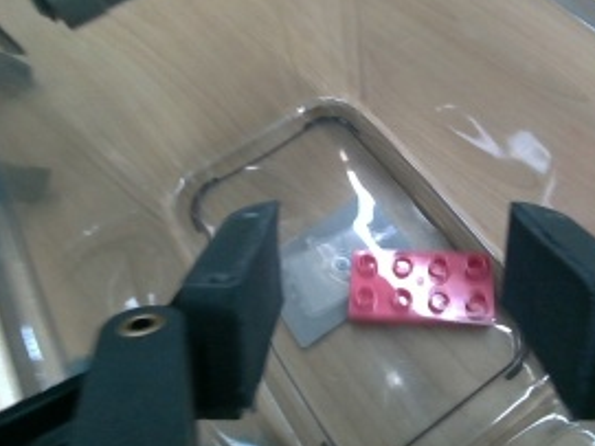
- From this vantage point, how far off is the red two-by-four brick @ 422,288? (in inches) No need to be exact. Just the number.
= 8
- Given the surface at 413,398 and the surface at 174,9, return the one closer to the camera.
= surface at 413,398
- Could you estimate how far the surface at 475,277 is from the camera? (in inches) No need to be exact. Just the number.
= 8
- Give me the depth of the surface at 205,27. (in inches) No need to be exact. Just the number.
= 10
- Find the depth of the surface at 345,429. (in inches) No need to be exact. Just the number.
= 8
- How far off is the red two-by-four brick @ 422,288 from the surface at 345,429? (in inches) No need to be exact. Just the number.
= 3
